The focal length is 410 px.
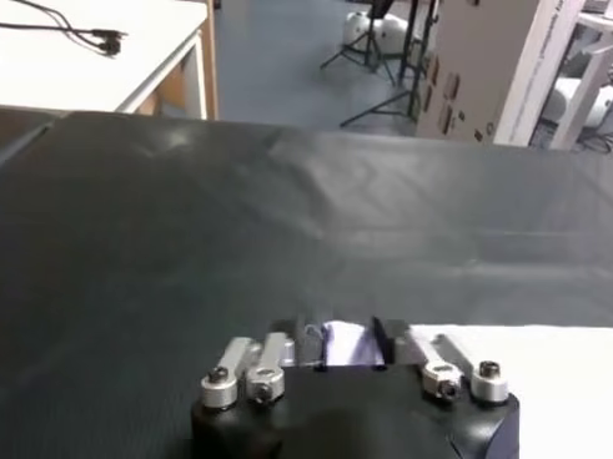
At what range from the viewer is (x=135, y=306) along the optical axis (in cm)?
23.4

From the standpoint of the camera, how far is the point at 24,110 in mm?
412

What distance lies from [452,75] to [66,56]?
1271 millimetres

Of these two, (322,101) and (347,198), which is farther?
(322,101)

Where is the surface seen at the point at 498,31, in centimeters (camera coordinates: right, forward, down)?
(54.0, 111.7, -55.4)

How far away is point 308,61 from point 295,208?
3.068m

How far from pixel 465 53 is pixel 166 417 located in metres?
1.464

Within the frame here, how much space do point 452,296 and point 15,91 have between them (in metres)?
0.493

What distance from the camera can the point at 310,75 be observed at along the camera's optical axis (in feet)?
9.418

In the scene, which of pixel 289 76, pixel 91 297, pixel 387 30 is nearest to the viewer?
pixel 91 297

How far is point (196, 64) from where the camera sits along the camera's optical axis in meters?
0.901

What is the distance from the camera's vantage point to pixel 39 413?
186 millimetres

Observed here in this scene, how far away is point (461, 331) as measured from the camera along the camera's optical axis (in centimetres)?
23.4

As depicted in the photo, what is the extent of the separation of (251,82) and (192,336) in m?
2.687

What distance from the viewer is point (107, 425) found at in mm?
183

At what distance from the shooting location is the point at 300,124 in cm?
225.4

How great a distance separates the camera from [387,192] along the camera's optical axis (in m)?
0.339

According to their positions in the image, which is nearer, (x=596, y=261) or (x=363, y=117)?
(x=596, y=261)

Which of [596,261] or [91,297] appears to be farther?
[596,261]

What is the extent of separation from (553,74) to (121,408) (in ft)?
4.004

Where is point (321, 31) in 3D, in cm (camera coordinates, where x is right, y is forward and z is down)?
(14.5, 381.4, -184.3)

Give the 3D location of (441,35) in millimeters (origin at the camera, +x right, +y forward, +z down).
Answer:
(525, 1561, -752)

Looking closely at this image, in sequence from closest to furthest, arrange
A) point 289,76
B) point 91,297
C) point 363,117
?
1. point 91,297
2. point 363,117
3. point 289,76
